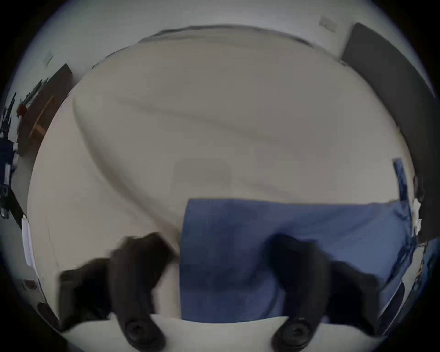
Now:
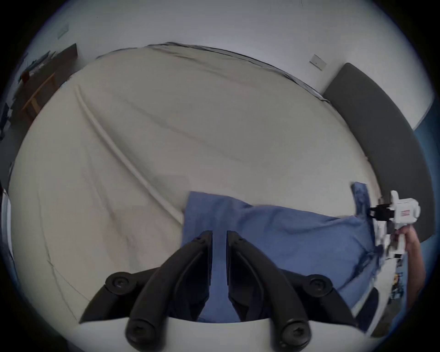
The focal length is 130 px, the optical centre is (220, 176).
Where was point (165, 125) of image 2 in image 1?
[151, 107]
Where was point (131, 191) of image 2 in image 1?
[112, 208]
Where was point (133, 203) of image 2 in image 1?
[116, 224]
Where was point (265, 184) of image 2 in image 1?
[310, 172]
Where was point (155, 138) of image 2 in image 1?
[138, 128]
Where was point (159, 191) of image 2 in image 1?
[143, 206]
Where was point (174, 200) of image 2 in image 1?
[165, 218]
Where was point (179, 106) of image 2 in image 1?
[170, 81]
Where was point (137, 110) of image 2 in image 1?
[121, 100]
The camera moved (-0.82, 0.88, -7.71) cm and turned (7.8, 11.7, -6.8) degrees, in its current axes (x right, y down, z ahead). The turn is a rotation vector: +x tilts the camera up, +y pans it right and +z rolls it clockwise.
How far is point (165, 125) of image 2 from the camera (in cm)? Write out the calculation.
Same point in image 1: (151, 107)
Lens distortion: too large to triangulate
Depth ≈ 20.4 cm
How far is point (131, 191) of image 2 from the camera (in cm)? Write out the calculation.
Same point in image 1: (112, 208)
Lens distortion: too large to triangulate
Depth ≈ 14.5 cm
